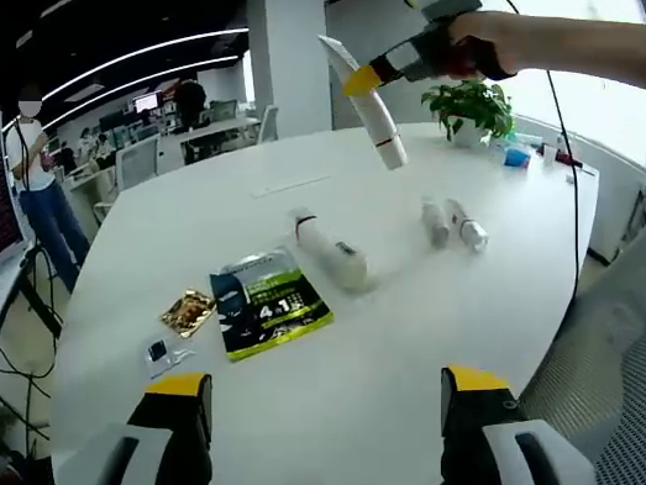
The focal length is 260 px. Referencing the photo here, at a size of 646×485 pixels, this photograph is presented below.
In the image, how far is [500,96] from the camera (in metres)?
0.79

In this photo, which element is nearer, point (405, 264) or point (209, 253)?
point (405, 264)

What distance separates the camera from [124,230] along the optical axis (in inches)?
20.29

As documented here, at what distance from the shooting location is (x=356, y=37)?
284.2 centimetres

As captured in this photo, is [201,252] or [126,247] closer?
[201,252]

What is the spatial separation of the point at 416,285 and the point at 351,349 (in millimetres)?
120

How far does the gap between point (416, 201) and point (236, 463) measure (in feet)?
1.64

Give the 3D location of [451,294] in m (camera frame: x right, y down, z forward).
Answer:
(0.153, 0.061, 0.280)

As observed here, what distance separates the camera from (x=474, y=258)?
33.1 cm

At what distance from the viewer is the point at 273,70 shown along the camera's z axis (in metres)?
2.41

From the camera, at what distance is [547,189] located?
22.06 inches

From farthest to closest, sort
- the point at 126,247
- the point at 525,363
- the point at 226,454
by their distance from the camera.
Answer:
1. the point at 126,247
2. the point at 525,363
3. the point at 226,454

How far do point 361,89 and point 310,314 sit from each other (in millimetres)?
246

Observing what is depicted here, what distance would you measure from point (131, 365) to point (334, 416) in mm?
233

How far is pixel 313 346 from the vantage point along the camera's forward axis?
0.24 metres

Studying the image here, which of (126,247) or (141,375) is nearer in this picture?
(141,375)

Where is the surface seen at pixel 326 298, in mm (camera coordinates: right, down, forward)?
(4, 64, 296)

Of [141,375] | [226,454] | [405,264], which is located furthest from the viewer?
[405,264]

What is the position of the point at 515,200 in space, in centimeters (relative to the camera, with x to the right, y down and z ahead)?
(45.3, -10.4, 49.0)

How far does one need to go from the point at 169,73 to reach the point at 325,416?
6.62 meters

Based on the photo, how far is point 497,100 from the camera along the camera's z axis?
0.71 meters

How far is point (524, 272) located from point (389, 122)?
279 millimetres

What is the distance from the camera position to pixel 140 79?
387.7 cm
